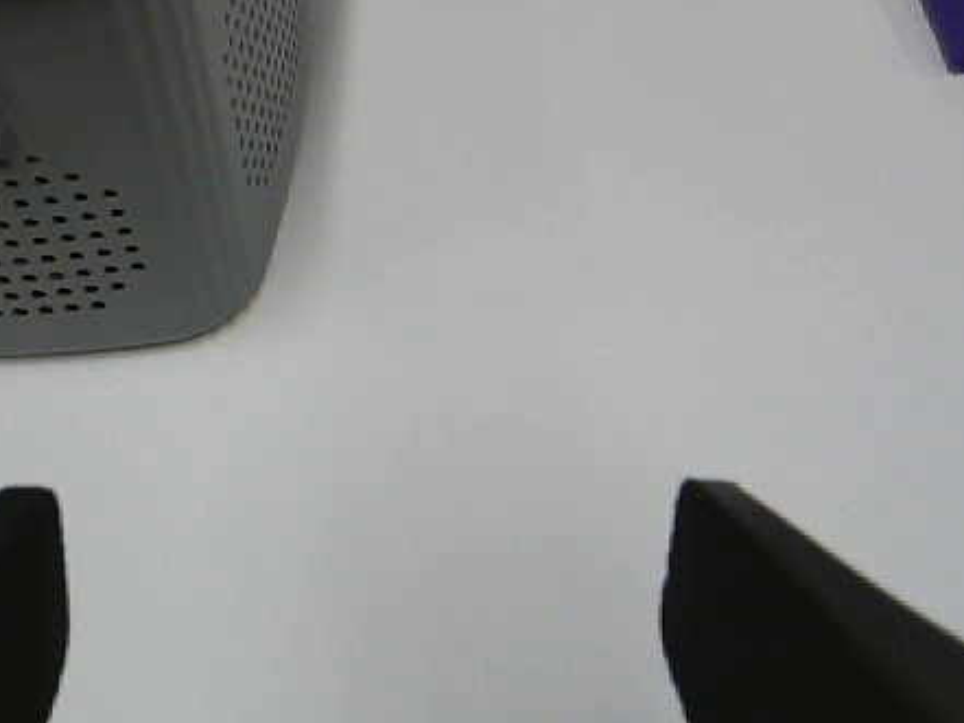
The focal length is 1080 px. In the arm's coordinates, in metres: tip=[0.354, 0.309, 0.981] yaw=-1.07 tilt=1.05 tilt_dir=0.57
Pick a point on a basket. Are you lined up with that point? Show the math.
Basket: at (40, 219)
Where the gripper would land if it went straight down: below the picture
Gap right in the picture: about -0.131 m
Gap up in the picture: about 0.210 m
Picture right, in the arm's axes = (cos(yaw), sin(yaw)) = (cos(-1.07), sin(-1.07)) = (0.480, -0.877)
Picture up, in the arm's axes = (-sin(yaw), cos(yaw)) = (0.877, 0.480)
Move = gap right * picture right + gap up * picture up = -0.131 * (0.480, -0.877) + 0.210 * (0.877, 0.480) = (0.121, 0.216) m
New position = tip + move = (0.354, 0.309) + (0.121, 0.216) = (0.475, 0.525) m
Length of the move = sqrt(0.121^2 + 0.216^2) = 0.248 m
Lined up (within 0.02 m)? 0.248 >= 0.02, so no
